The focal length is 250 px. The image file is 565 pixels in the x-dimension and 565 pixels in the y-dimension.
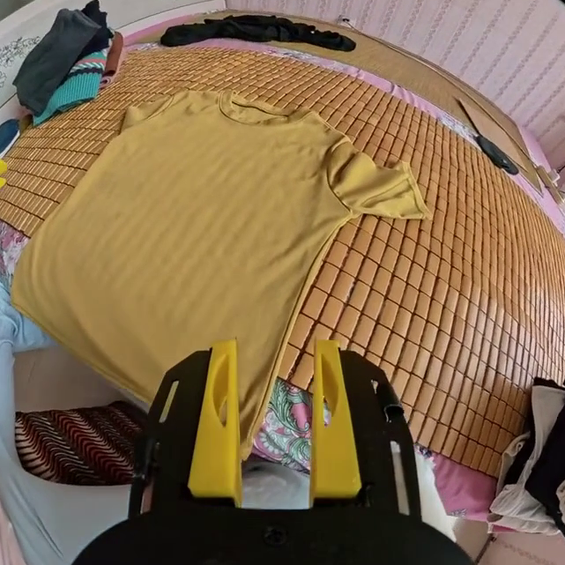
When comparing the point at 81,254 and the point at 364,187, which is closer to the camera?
the point at 81,254

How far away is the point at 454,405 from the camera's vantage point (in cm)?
26.5

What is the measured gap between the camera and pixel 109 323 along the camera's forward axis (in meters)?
0.263

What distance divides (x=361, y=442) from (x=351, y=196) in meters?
0.373

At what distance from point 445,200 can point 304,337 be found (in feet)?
1.309

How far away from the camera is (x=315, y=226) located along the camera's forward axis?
34.1 cm

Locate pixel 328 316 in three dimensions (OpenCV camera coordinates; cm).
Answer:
(5.5, 4.0, 29.2)

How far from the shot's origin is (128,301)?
275mm

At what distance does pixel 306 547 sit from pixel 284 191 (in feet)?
1.263

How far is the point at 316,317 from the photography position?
0.290 m

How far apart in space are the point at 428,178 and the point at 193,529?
1.909 ft

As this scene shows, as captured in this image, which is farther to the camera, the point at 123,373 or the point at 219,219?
the point at 219,219

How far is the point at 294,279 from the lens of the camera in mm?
306

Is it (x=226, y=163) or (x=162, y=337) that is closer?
(x=162, y=337)

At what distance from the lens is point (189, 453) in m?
0.056

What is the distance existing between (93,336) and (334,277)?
0.320m

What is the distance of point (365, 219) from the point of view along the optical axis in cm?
36.2

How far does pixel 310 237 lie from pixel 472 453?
39.3cm

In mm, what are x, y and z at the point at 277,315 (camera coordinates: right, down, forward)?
(-6, 37, 286)

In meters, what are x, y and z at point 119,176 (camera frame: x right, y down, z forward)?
(-0.267, -0.193, 0.355)

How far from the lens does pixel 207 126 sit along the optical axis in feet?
1.396
